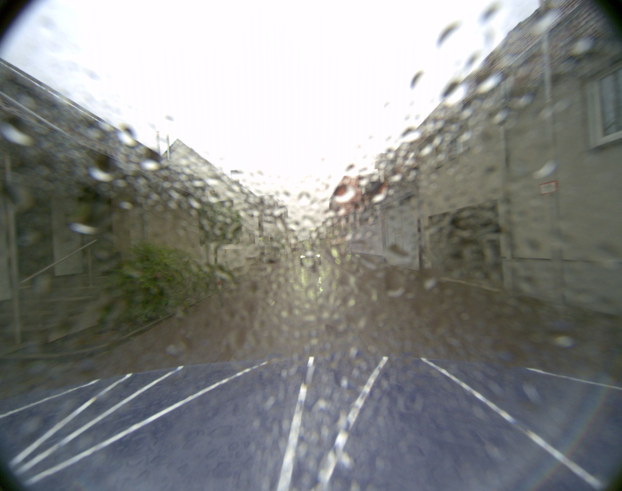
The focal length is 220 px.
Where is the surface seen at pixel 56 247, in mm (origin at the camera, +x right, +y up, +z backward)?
(-6176, 7, -5278)

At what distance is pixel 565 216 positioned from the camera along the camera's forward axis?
13.1 feet

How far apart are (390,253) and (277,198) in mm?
26864

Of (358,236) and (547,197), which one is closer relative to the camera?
(547,197)

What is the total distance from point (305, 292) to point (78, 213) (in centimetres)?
673

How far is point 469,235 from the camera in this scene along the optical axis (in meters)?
8.48

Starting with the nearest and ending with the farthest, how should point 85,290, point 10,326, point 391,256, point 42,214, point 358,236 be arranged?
1. point 10,326
2. point 85,290
3. point 42,214
4. point 391,256
5. point 358,236

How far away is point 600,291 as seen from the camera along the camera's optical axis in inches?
142

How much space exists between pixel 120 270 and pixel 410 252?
10.9 metres

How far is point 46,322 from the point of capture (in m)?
4.01

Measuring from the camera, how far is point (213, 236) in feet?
32.2

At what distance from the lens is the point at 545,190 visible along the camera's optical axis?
428cm

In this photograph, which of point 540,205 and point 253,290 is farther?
point 253,290

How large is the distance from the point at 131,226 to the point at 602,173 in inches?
377

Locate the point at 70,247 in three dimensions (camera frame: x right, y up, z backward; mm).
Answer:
(-6164, 13, -5569)

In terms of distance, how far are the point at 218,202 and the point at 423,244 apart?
18.2m

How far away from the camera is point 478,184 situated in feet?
19.3

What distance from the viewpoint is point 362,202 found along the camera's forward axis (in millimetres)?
18304

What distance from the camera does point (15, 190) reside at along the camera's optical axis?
15.0 ft

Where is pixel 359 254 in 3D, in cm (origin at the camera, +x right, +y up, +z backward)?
(417, -59, -1925)

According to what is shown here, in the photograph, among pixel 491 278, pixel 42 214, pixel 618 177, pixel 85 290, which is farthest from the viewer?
pixel 491 278

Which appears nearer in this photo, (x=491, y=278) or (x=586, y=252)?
(x=586, y=252)

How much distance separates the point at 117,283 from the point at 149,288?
800mm
